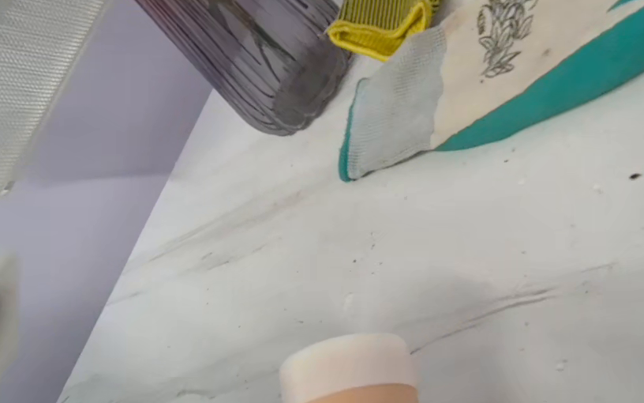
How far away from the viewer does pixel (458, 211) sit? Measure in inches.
10.3 in
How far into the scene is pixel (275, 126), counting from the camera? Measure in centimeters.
41.7 cm
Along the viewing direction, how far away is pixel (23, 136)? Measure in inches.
17.2 in
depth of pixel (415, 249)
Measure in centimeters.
26.9 cm
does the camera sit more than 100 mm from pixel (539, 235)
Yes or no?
yes
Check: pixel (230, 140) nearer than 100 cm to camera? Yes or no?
yes
